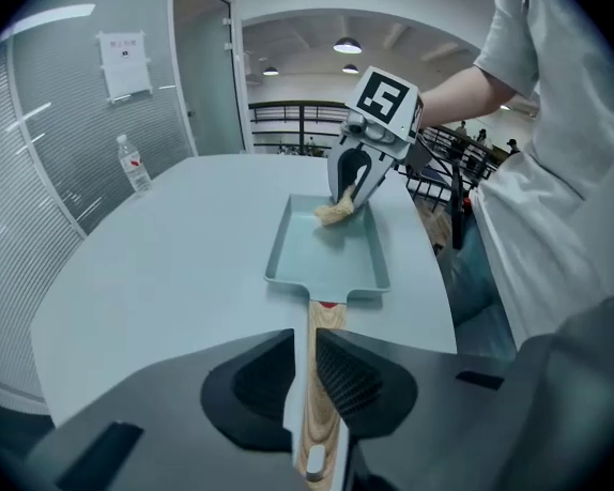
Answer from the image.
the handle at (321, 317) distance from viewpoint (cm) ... 15
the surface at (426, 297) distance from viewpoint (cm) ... 20
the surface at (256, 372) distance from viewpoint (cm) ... 7
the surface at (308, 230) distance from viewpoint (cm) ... 28
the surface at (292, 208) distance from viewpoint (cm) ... 32
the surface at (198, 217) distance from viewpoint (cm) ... 31
